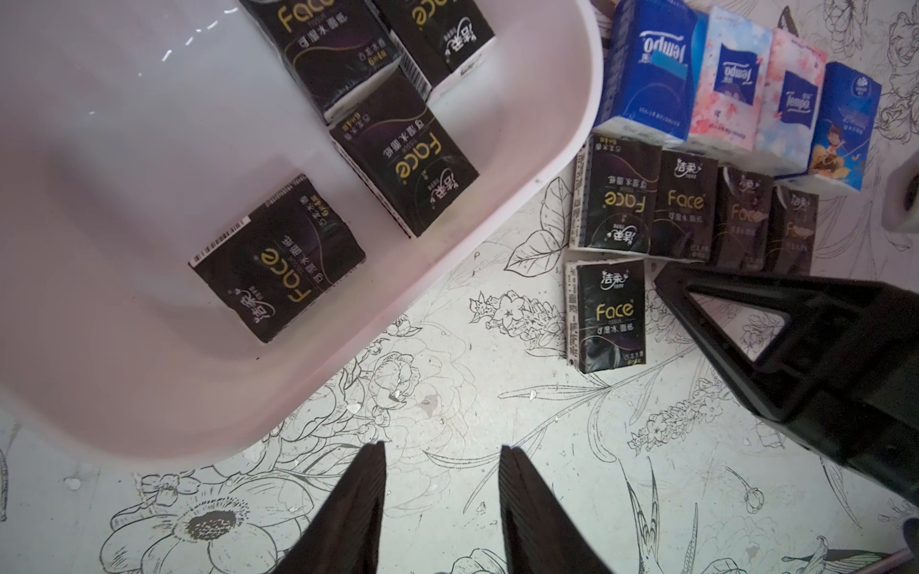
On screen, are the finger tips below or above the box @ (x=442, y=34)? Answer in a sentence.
In the image, the finger tips are below the box @ (x=442, y=34).

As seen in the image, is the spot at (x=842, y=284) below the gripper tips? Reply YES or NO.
NO.

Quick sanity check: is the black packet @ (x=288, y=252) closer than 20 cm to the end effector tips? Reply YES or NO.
YES

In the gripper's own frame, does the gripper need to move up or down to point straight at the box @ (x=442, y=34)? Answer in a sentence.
To aim directly at the box @ (x=442, y=34), the end effector must shift, in its own frame, up.

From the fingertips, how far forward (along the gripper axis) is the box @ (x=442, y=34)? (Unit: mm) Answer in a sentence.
Projected onto the approach axis, the distance from the fingertips to the box @ (x=442, y=34) comes to 132 mm.

